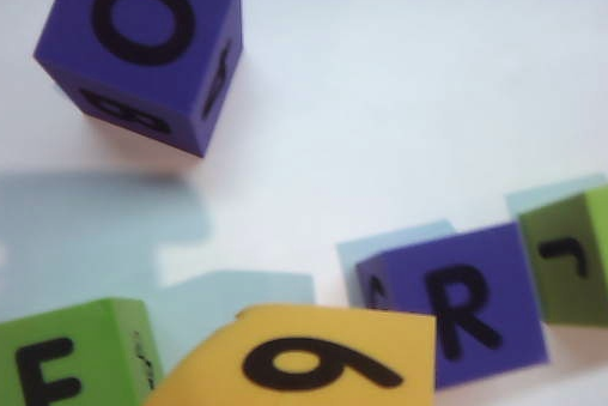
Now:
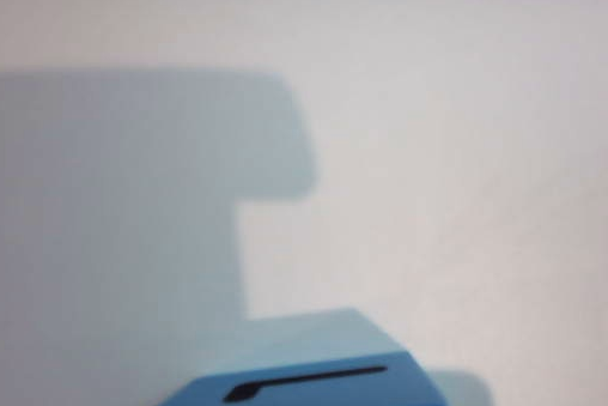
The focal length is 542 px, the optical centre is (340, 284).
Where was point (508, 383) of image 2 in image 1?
out of view
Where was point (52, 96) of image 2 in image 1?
out of view
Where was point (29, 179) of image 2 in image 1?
out of view
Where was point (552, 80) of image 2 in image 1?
out of view
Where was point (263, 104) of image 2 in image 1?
out of view
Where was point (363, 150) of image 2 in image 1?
out of view
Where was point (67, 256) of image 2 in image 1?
out of view
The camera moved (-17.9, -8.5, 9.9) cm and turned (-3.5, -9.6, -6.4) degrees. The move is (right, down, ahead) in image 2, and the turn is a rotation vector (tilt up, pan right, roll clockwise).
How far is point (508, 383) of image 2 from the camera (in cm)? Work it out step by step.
In image 1: out of view, so can't triangulate
Estimated depth: about 12.9 cm
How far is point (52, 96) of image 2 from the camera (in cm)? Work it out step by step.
In image 1: out of view, so can't triangulate
Estimated depth: about 12.8 cm
